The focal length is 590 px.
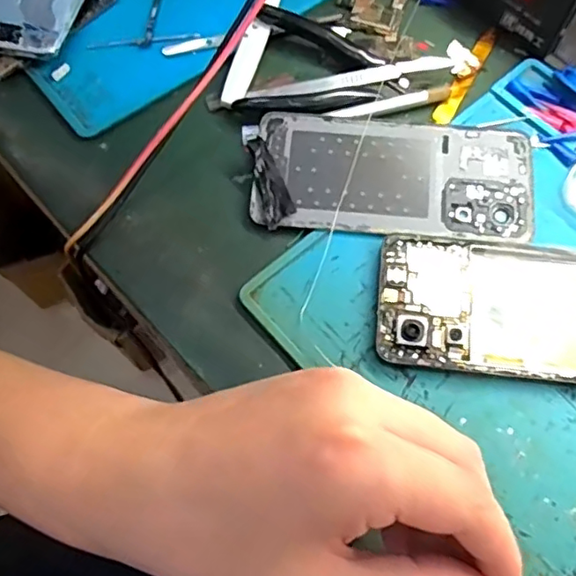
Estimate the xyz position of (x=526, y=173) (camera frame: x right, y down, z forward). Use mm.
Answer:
(138, -67, 337)

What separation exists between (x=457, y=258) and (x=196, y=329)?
14.5cm

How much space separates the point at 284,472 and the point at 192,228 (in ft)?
0.639

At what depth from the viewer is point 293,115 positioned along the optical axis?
0.350 meters

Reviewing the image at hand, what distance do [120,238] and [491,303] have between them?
0.665 feet

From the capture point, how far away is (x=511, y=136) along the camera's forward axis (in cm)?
34.2

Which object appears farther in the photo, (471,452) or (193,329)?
(193,329)

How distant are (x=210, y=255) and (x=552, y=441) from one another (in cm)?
19.9

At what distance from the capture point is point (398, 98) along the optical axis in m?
0.361

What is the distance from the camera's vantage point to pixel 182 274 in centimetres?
32.5

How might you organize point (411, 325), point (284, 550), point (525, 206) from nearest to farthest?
1. point (284, 550)
2. point (411, 325)
3. point (525, 206)

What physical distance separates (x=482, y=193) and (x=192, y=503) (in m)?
0.242

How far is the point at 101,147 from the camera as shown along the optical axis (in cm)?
35.9

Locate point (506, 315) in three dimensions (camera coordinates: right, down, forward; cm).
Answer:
(11.4, 1.4, 30.5)

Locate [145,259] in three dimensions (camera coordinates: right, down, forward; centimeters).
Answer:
(-7.7, -1.6, 32.5)

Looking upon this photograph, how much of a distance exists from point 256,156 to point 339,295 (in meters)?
0.094

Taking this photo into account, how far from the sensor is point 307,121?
0.350 m

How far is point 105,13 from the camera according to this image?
0.392m

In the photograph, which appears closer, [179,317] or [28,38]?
[179,317]

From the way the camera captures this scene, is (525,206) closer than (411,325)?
No

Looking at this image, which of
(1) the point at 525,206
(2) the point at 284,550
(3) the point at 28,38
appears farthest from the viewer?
(3) the point at 28,38

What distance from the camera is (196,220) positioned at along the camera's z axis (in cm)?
33.6

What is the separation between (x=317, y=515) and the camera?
0.167 meters
